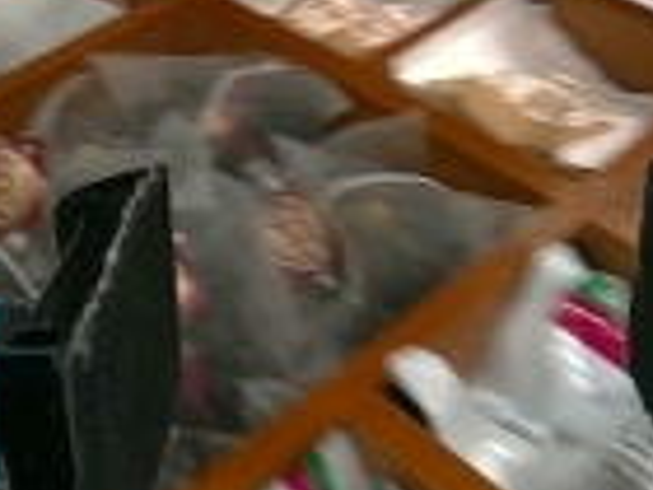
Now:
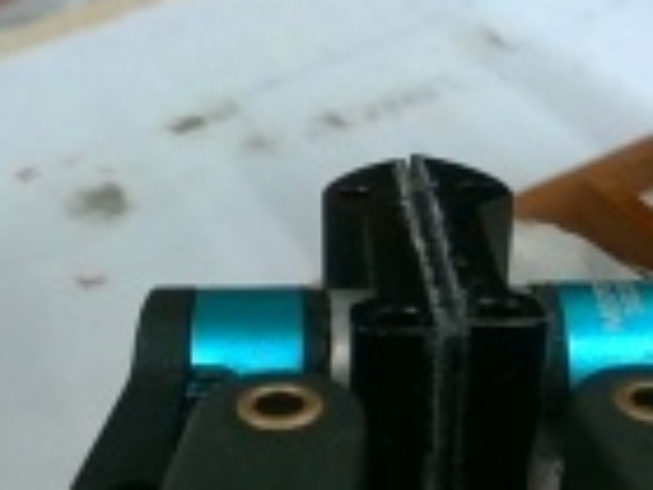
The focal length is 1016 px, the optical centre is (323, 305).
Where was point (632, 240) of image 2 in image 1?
out of view
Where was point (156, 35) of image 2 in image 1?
out of view
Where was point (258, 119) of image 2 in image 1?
out of view
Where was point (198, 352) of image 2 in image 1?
moved
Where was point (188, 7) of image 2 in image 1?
out of view
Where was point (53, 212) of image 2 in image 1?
out of view
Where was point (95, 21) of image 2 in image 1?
out of view
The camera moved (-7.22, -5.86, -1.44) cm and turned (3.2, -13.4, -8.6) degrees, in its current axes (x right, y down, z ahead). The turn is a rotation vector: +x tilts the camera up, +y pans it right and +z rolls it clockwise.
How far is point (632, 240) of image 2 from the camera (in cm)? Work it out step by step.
Match in image 1: out of view, so can't triangulate
Estimated depth: about 30.7 cm
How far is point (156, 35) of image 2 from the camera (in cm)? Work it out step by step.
Match in image 1: out of view, so can't triangulate
Estimated depth: about 55.8 cm
